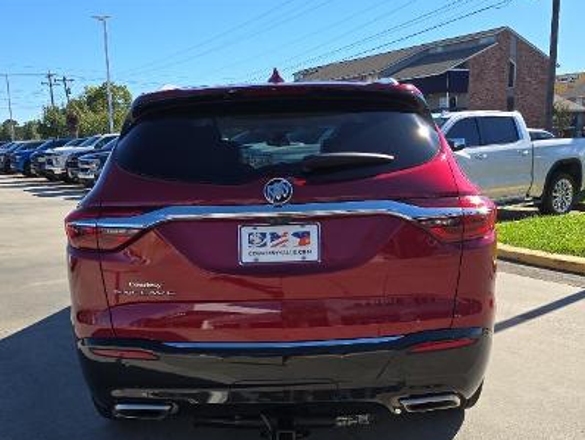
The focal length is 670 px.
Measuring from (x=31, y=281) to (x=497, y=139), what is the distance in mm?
7848

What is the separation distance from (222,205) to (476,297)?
115cm

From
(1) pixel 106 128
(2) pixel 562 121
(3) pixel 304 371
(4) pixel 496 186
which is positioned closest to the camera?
(3) pixel 304 371

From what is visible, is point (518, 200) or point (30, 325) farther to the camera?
point (518, 200)

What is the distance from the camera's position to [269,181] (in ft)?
8.96

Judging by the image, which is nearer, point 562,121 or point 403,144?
point 403,144

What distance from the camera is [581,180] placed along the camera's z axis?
12.8m

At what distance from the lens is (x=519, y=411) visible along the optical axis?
12.9 ft

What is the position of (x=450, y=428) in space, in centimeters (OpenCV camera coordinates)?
(89, 117, 371)

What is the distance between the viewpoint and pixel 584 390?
424 centimetres

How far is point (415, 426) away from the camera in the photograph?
148 inches

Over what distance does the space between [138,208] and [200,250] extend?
1.04ft

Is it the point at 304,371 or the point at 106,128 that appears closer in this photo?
the point at 304,371

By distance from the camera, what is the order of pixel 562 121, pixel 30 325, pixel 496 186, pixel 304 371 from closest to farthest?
pixel 304 371
pixel 30 325
pixel 496 186
pixel 562 121

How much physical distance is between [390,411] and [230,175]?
3.98ft

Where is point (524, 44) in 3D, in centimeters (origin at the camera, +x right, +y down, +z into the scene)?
(1872, -1408, 5570)

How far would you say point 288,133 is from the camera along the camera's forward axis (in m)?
3.04

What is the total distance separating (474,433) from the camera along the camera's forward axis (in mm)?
3642

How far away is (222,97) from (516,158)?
9.50 meters

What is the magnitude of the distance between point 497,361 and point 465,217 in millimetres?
2318

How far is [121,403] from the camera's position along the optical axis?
2.88 meters

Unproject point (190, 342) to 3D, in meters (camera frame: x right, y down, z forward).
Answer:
(-0.42, 0.50, 2.72)

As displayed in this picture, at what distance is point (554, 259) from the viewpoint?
8.15 meters
